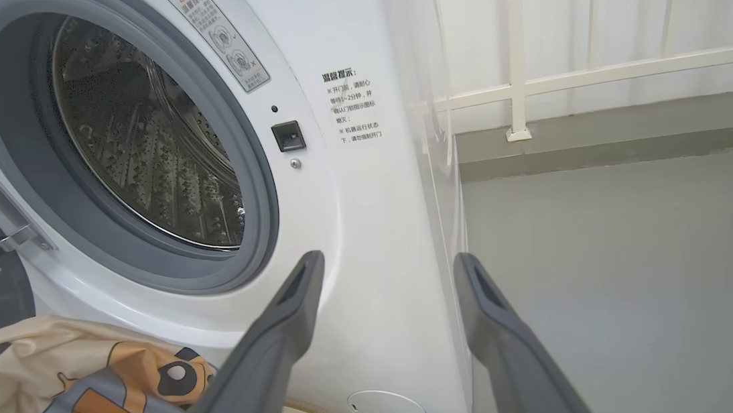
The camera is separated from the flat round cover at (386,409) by 41.1 cm.
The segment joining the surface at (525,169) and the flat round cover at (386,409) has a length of 71.2 cm.
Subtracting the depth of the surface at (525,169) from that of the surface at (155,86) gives -27.9 cm.
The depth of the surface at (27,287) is 39.3 cm.
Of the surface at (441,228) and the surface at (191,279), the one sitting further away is the surface at (191,279).
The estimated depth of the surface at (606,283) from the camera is 54.5 cm.
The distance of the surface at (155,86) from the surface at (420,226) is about 59.2 cm.
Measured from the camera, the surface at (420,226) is 24.1 cm away.
